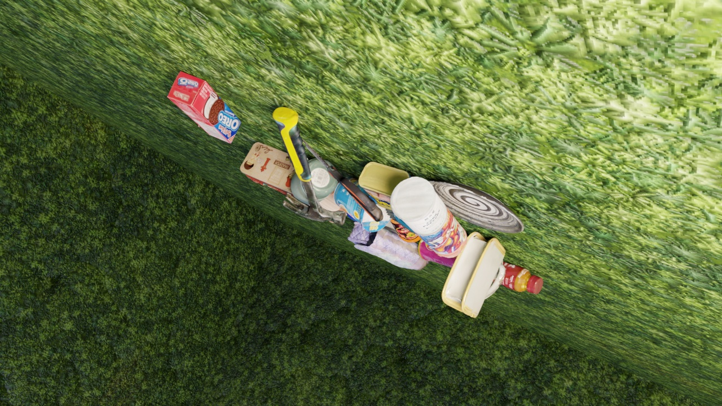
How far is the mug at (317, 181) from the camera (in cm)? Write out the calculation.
Edges: (293, 196), (326, 168)
Actual span across the view ≈ 9.2 cm
Span in pixels = √((326 − 293)² + (196 − 168)²) = 43 px
Focal length ≈ 520 px
Depth = focal length × actual span / span in pixels = 520 × 9.2 / 43 = 111.3 cm
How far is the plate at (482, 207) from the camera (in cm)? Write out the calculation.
Edges: (434, 189), (523, 225)
Actual span across the view ≈ 15.5 cm
Span in pixels = √((523 − 434)² + (225 − 189)²) = 96 px
Depth = focal length × actual span / span in pixels = 520 × 15.5 / 96 = 84.0 cm
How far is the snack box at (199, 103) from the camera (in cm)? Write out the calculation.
Edges: (174, 79), (235, 135)
Actual span across the view ≈ 16.1 cm
Span in pixels = √((235 − 174)² + (135 − 79)²) = 83 px
Depth = focal length × actual span / span in pixels = 520 × 16.1 / 83 = 100.9 cm
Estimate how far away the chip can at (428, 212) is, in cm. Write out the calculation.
Edges: (400, 181), (455, 257)
Actual span across the view ≈ 15.5 cm
Span in pixels = √((455 − 400)² + (257 − 181)²) = 94 px
Depth = focal length × actual span / span in pixels = 520 × 15.5 / 94 = 85.7 cm
